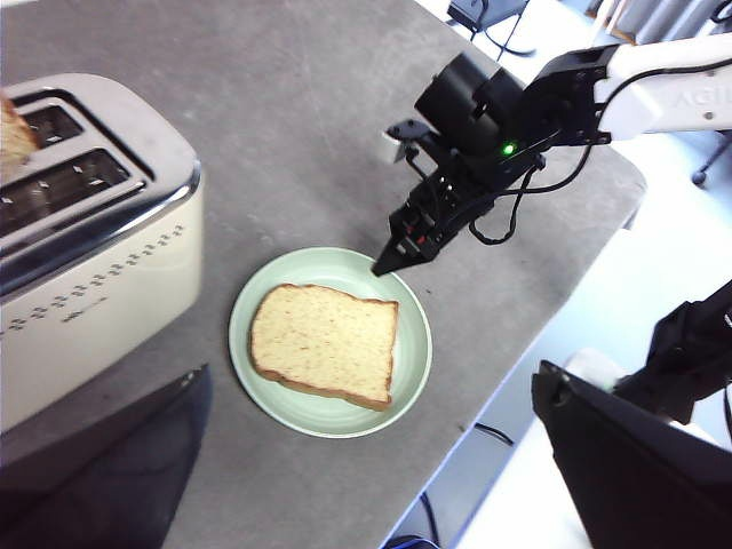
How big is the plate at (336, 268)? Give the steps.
True size ≈ 21.1 cm
Edge pixels: (229, 342), (430, 342)
Size in the image = 430 - 229 = 201 px
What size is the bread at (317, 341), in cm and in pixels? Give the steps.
True size ≈ 14.5 cm
Edge pixels: (251, 327), (392, 357)
Size in the image = √((392 - 251)² + (357 - 327)²) = 144 px
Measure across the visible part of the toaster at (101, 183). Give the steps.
True size ≈ 23.6 cm
Edge pixels: (101, 78), (101, 370)
Size in the image = 370 - 78 = 292 px
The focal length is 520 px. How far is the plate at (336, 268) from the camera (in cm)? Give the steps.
Distance = focal length · true size / size in the image = 520 · 21.1 / 201 = 54.6 cm
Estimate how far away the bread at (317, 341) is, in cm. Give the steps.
Distance = focal length · true size / size in the image = 520 · 14.5 / 144 = 52.4 cm
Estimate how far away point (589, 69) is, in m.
0.37
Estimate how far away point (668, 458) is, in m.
0.09
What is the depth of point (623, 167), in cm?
87.9
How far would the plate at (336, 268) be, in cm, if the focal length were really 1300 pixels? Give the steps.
Distance = focal length · true size / size in the image = 1300 · 21.1 / 201 = 136.5 cm
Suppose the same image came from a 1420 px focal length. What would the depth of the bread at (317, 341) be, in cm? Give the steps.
Distance = focal length · true size / size in the image = 1420 · 14.5 / 144 = 143.0 cm
